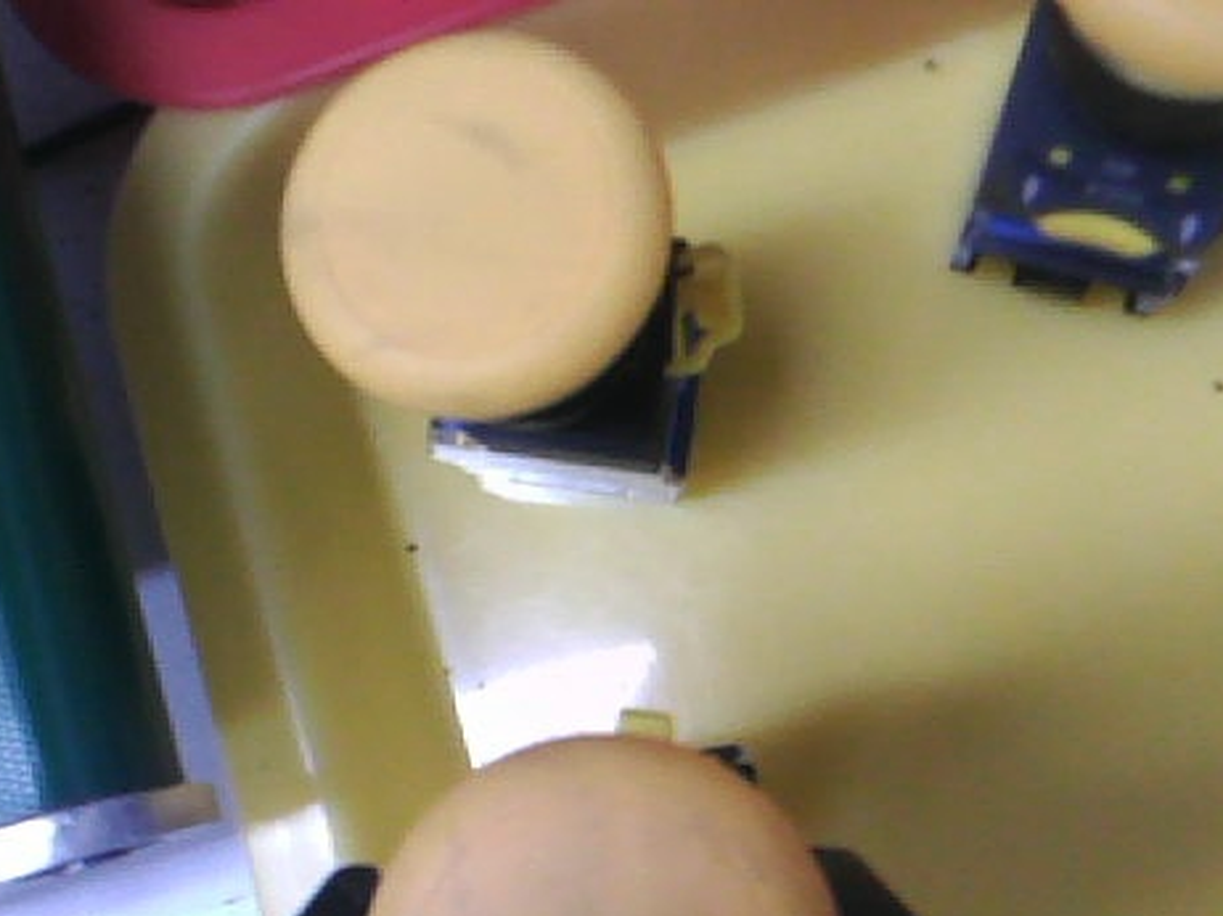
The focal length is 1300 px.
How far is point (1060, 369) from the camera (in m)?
0.188
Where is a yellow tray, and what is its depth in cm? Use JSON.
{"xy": [1054, 594], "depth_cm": 18.3}
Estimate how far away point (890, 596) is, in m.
0.187
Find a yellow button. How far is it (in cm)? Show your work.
Pixel: (477, 191)
Edges: (284, 225), (671, 225)
Size in pixels = 671 - 284 = 387 px
True size: about 3.8 cm
Distance = focal length * true size / size in pixels = 1300 * 3.8 / 387 = 12.8 cm
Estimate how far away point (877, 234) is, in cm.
19.4
